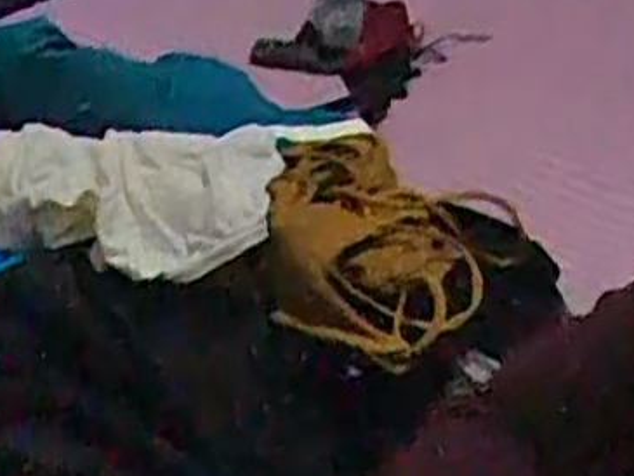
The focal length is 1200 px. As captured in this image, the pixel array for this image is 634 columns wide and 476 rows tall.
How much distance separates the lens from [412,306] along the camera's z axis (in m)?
0.62

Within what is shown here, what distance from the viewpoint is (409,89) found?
3.553 ft

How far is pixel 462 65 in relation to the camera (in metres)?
1.11

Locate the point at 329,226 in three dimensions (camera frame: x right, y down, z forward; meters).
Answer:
(0.006, -0.006, 0.654)

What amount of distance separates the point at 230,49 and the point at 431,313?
45.3 cm

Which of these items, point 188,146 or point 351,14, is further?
point 351,14

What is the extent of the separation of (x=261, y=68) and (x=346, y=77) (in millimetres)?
110

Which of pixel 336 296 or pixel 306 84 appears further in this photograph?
pixel 306 84

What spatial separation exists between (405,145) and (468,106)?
7.1 centimetres

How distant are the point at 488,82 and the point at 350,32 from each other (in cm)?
14.0

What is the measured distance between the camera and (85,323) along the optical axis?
1.856 feet

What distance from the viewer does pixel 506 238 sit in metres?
0.70

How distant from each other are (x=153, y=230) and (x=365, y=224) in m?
0.14

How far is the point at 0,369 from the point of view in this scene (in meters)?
0.56

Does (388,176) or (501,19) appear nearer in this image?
(388,176)

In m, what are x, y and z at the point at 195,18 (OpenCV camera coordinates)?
(-0.094, -0.170, 0.923)

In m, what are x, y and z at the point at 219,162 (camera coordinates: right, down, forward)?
(-0.049, -0.038, 0.600)

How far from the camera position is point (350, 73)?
3.531 ft

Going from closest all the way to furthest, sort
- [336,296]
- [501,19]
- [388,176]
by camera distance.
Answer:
[336,296]
[388,176]
[501,19]

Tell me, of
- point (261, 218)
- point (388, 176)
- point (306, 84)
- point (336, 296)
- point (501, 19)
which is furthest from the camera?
point (501, 19)

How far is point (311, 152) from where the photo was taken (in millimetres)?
687

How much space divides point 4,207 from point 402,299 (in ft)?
0.69

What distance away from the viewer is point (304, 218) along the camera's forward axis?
65.3cm
